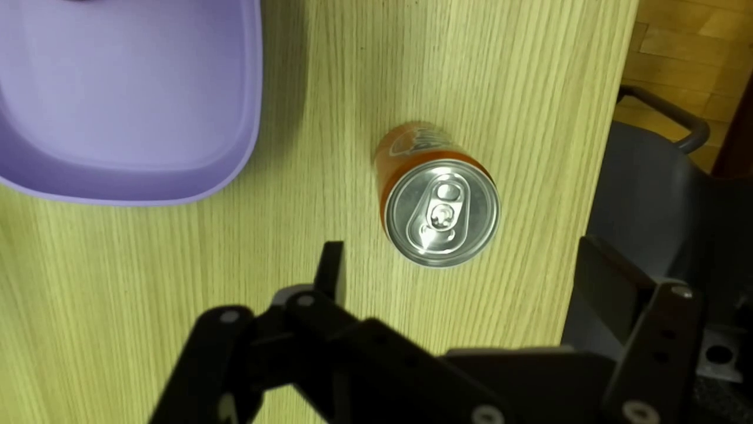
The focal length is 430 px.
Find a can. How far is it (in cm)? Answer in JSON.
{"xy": [437, 189], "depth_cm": 19.2}
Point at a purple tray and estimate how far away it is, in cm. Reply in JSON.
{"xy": [132, 72], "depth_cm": 26.5}
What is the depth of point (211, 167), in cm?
28.2
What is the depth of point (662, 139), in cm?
58.8
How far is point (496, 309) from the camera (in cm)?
33.6
